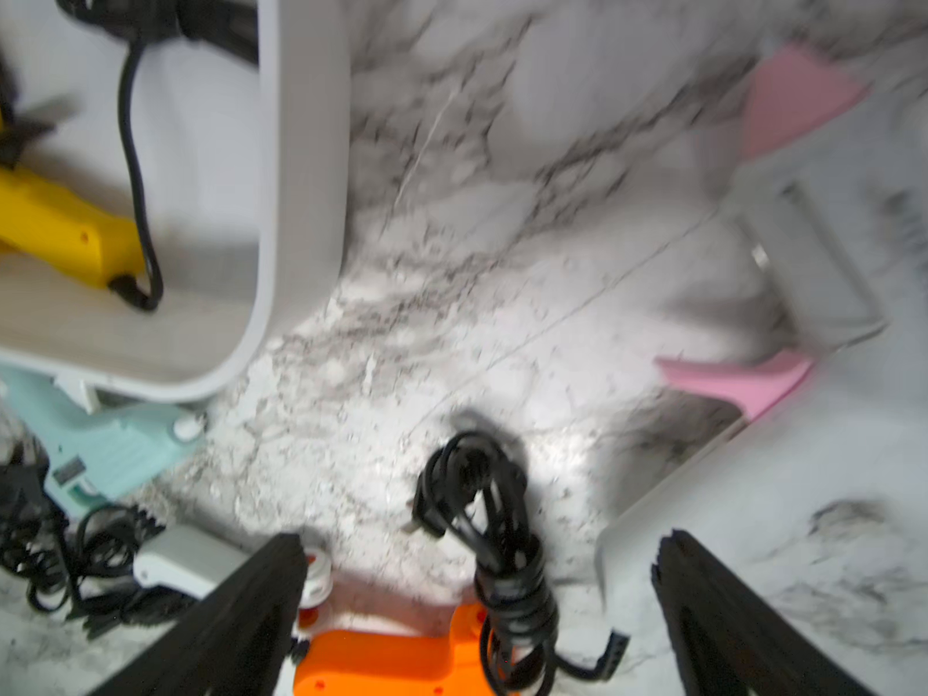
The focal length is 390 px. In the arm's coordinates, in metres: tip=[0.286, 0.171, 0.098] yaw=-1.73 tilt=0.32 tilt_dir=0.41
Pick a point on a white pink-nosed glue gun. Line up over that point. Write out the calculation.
White pink-nosed glue gun: pixel (887, 416)
Going straight down, the gripper lands at: (517, 414)
Gap right in the picture: about 0.116 m
Gap up in the picture: about 0.025 m
Picture right, in the arm's axes = (cos(yaw), sin(yaw)) = (cos(-1.73), sin(-1.73)) = (-0.159, -0.987)
Picture up, in the arm's axes = (-sin(yaw), cos(yaw)) = (0.987, -0.159)
Move = gap right * picture right + gap up * picture up = 0.116 * (-0.159, -0.987) + 0.025 * (0.987, -0.159) = (0.006, -0.118) m
Target = tip + move = (0.286, 0.171) + (0.006, -0.118) = (0.292, 0.053) m
Distance to move = sqrt(0.006^2 + (-0.118)^2) = 0.118 m
Lined up already (within 0.02 m)? 0.118 >= 0.02, so no
